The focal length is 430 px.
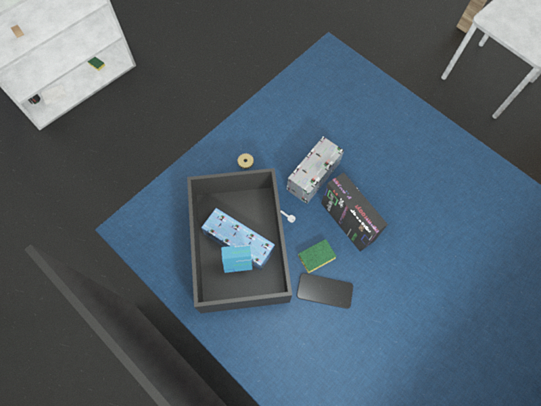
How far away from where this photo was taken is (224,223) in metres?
1.276

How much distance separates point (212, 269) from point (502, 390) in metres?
0.870

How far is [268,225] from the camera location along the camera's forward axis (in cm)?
134.4

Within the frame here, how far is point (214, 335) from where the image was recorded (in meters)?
1.220

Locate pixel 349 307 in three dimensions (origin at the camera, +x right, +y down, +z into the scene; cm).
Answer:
(23.0, 30.2, 124.8)

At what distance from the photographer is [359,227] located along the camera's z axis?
1213 mm

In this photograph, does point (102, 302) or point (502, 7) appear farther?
point (502, 7)

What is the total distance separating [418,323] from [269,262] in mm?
463

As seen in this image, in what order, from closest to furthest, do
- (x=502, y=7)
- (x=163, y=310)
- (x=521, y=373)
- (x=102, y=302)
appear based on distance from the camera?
(x=521, y=373) < (x=102, y=302) < (x=163, y=310) < (x=502, y=7)

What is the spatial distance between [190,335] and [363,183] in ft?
3.821

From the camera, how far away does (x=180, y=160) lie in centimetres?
143.0

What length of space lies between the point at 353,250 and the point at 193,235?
0.485 metres

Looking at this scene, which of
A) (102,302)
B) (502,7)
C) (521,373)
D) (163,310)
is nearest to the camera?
(521,373)

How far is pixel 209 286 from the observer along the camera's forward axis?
1270mm

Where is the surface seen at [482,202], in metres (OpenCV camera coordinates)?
(0.682, -0.001, 1.387)

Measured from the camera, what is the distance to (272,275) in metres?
1.284

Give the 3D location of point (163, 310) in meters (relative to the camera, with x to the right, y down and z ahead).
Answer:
(-0.516, 0.522, 2.089)

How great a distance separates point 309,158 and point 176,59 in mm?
1680

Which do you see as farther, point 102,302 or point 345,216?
point 102,302

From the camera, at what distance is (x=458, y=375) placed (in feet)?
3.903

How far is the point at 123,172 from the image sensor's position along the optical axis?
2366mm

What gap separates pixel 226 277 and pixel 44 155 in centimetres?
166.1
